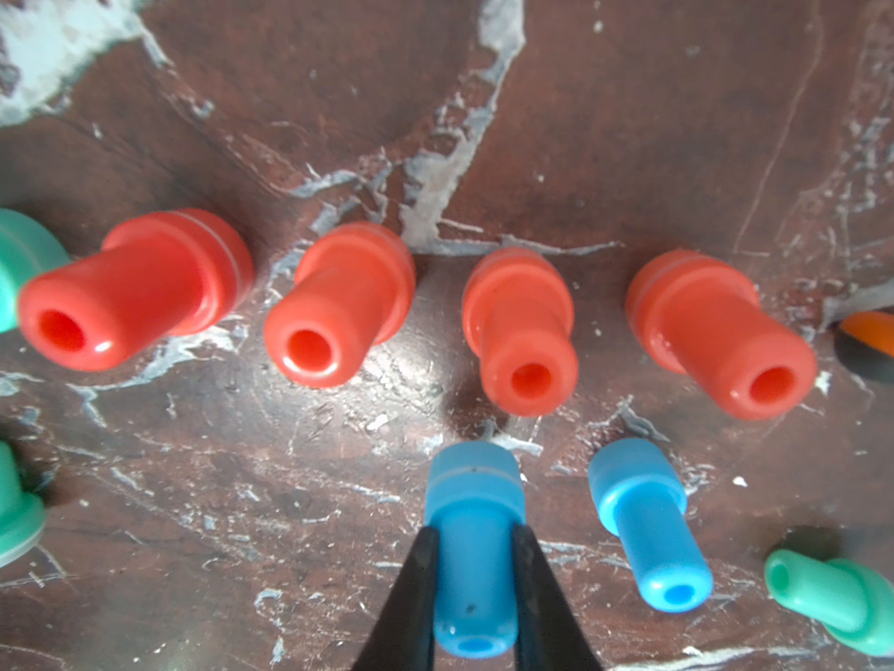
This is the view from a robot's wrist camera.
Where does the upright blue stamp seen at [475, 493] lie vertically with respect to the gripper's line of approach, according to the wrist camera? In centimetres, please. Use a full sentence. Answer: In the wrist view, the vertical jog that puts the tool tip in line with the upright blue stamp seen at [475, 493] is 1.4 centimeters up.
